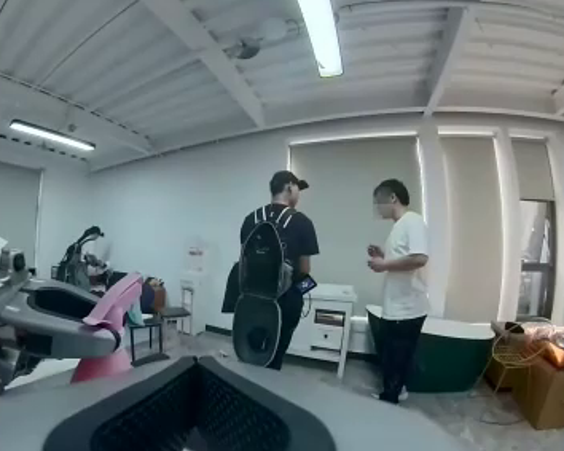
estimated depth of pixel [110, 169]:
3.8 m
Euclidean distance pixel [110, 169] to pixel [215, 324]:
3.5 m
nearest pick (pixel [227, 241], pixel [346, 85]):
pixel [346, 85]
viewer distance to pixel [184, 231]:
3.3 m
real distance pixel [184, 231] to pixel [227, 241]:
0.7 m
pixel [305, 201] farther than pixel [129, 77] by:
1.2 m
